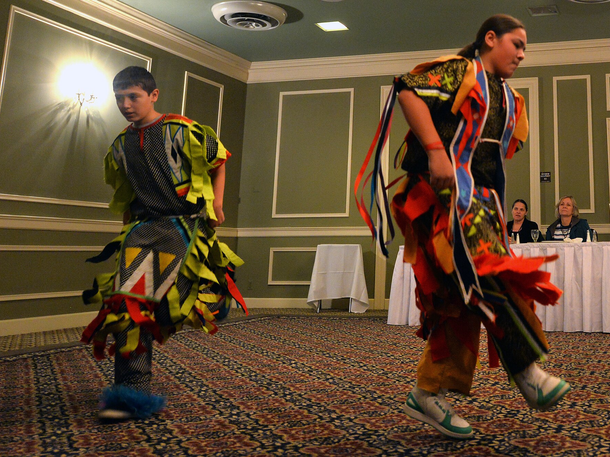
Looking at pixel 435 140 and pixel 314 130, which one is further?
pixel 314 130

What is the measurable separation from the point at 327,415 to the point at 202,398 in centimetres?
53

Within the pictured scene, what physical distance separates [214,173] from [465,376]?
112cm

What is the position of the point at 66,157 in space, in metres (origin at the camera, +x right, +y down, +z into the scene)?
(-2.13, -0.63, 5.11)

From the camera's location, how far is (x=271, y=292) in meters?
7.13

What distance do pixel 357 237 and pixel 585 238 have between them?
2.63 meters

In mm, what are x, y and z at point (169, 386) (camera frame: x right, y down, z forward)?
(-565, 662, 2395)

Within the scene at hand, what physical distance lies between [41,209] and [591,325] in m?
4.60

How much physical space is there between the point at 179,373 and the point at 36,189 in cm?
291

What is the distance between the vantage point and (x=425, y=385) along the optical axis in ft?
5.17

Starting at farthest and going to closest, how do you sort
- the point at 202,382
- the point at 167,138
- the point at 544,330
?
the point at 544,330, the point at 202,382, the point at 167,138

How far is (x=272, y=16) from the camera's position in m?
5.79

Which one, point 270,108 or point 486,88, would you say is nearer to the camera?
point 486,88

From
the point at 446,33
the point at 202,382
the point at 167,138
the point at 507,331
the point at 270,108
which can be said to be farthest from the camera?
the point at 270,108

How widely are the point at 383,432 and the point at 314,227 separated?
5379 millimetres

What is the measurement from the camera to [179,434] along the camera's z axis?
167cm

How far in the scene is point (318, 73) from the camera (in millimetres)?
7268

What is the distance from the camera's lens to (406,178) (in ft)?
5.38

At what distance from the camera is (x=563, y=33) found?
617 centimetres

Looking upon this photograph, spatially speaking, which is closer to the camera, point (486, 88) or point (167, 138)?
point (486, 88)

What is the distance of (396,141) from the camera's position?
7.08 metres

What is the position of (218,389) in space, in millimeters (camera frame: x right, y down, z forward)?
(-355, 660, 2342)

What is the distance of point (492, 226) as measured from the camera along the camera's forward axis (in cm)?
151
